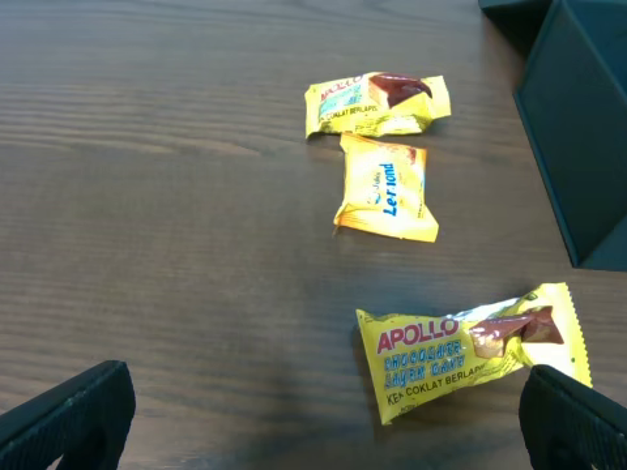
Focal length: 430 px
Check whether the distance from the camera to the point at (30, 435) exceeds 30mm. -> Yes
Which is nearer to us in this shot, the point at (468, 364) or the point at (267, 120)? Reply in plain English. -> It looks like the point at (468, 364) is nearer.
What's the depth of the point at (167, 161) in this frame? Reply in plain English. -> It's 304mm away.
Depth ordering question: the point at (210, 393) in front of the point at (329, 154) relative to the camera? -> Yes
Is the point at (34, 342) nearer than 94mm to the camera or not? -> No
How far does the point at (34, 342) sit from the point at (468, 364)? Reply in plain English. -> About 215mm.
